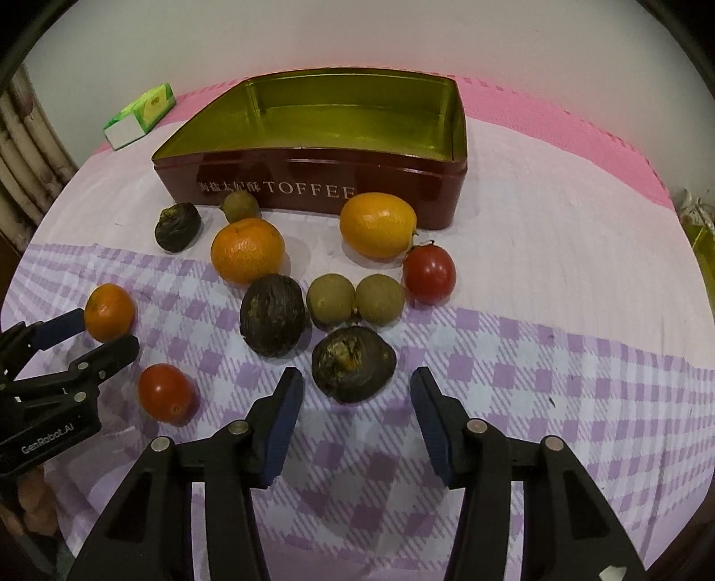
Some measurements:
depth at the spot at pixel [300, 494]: 10.3 cm
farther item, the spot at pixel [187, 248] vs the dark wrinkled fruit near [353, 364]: the spot at pixel [187, 248]
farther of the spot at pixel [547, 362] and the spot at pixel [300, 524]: the spot at pixel [547, 362]
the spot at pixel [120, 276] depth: 16.4 cm
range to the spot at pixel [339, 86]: 22.8 cm
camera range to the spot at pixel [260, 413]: 8.4 cm
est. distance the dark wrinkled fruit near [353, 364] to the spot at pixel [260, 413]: 4.2 cm
